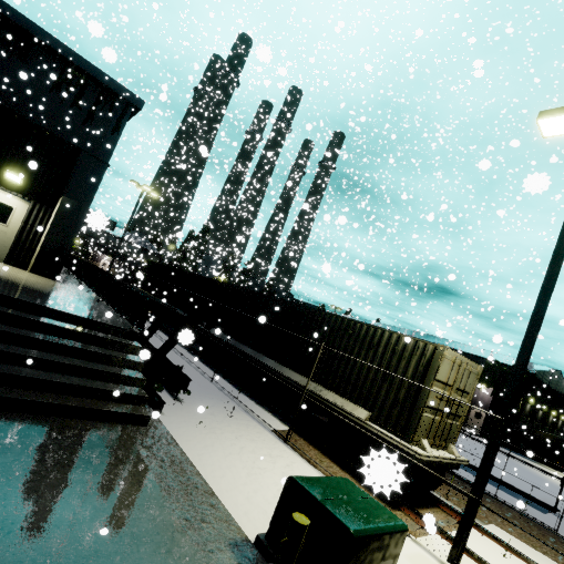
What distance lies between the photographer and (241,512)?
5802 mm

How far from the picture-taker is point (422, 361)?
9214 mm

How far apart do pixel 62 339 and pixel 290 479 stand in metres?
6.19

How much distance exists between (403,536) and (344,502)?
0.99 metres

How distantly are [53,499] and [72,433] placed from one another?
1908 millimetres

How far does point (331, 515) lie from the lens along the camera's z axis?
438 cm

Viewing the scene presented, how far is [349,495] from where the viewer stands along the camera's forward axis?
514cm

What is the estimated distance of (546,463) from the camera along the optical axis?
119 ft

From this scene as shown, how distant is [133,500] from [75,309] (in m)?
6.09

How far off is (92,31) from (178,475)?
648cm

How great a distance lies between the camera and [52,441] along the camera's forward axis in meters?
5.64

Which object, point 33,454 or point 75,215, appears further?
point 75,215

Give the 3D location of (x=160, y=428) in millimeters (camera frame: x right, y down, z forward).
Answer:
(-2724, 3311, 7791)

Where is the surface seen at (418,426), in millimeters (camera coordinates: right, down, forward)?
(3424, 3642, 8631)

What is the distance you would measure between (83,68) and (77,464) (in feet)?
98.5

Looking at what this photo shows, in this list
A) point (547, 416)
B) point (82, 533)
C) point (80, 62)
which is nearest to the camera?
point (82, 533)

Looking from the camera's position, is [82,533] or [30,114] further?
[30,114]

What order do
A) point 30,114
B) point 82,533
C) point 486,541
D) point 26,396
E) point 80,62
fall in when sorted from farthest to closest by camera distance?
point 80,62
point 30,114
point 486,541
point 26,396
point 82,533

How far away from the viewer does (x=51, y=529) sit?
3.89m

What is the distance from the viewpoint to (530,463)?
28957mm

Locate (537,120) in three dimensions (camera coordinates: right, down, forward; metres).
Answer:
(5.94, -3.70, 8.39)

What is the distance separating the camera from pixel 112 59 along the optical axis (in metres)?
3.91

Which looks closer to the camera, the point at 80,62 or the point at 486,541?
the point at 486,541
